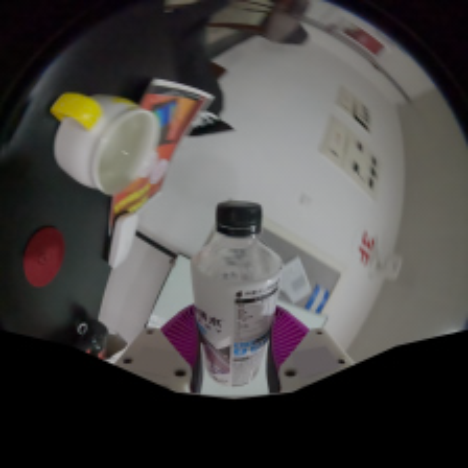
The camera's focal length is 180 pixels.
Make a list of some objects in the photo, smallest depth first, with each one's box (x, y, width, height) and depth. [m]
- colorful book: [109, 79, 104, 155]; 0.271 m
- white power outlet: [345, 132, 35, 66]; 1.289 m

